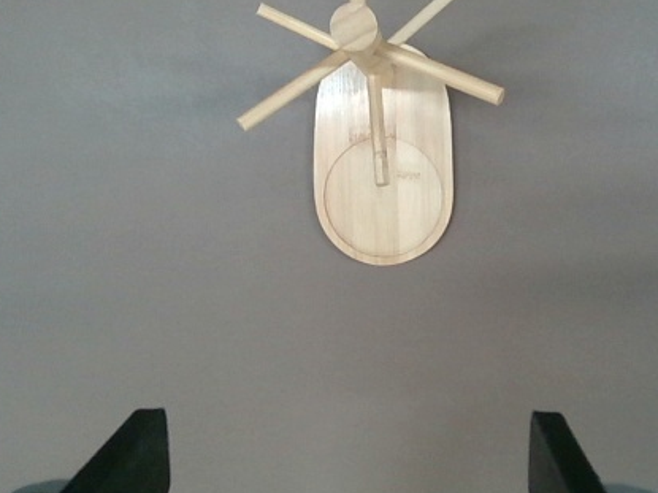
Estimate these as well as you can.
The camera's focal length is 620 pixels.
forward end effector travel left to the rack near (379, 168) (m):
0.27
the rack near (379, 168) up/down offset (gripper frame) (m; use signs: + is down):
-0.07
